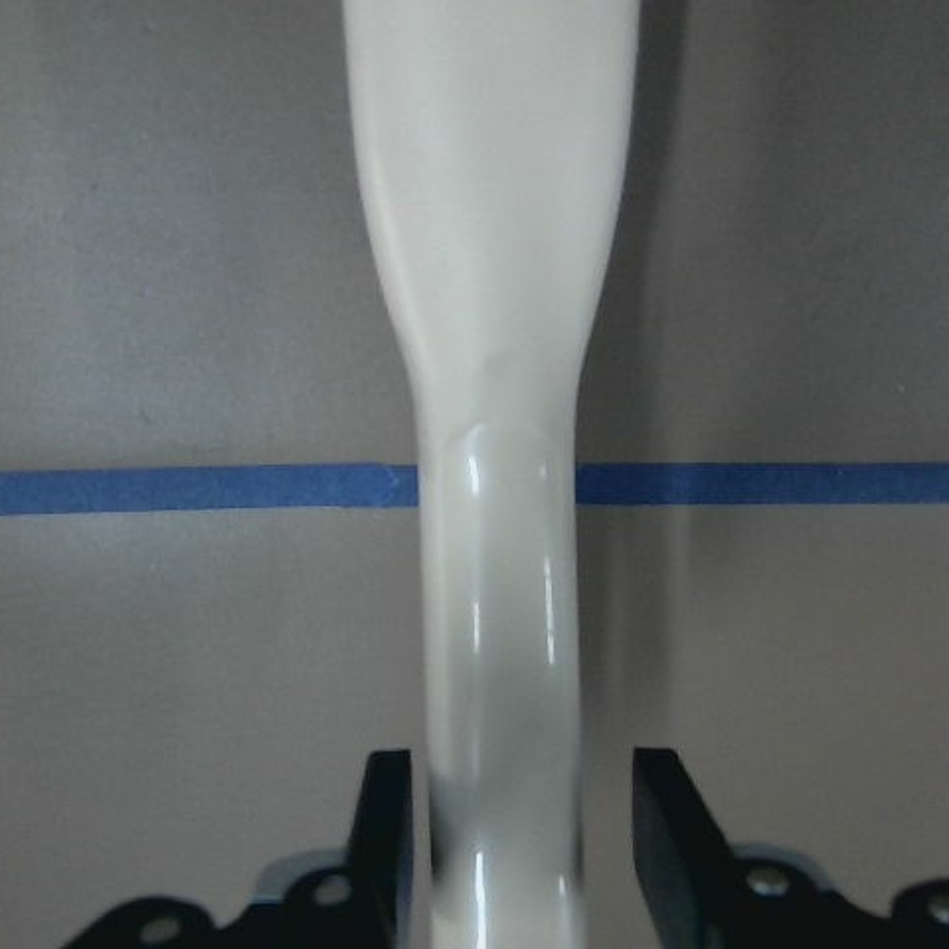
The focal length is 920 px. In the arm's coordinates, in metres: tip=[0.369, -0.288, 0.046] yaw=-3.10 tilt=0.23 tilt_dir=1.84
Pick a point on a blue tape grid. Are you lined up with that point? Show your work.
Blue tape grid: at (920, 483)
Spot straight below the gripper: (520, 805)
Error right in the picture ≈ 0.096 m
Error up in the picture ≈ 0.037 m
Picture right, in the arm's axes = (cos(yaw), sin(yaw)) = (cos(-3.10), sin(-3.10)) = (-0.999, -0.042)
Picture up, in the arm's axes = (-sin(yaw), cos(yaw)) = (0.042, -0.999)
Move = error right × picture right + error up × picture up = 0.096 × (-0.999, -0.042) + 0.037 × (0.042, -0.999) = (-0.094, -0.041) m
New position = tip + move = (0.369, -0.288) + (-0.094, -0.041) = (0.275, -0.329) m
Distance to move = √((-0.094)² + (-0.041)²) = 0.103 m
Lined up (within 0.02 m)? 0.103 ≥ 0.02, so no
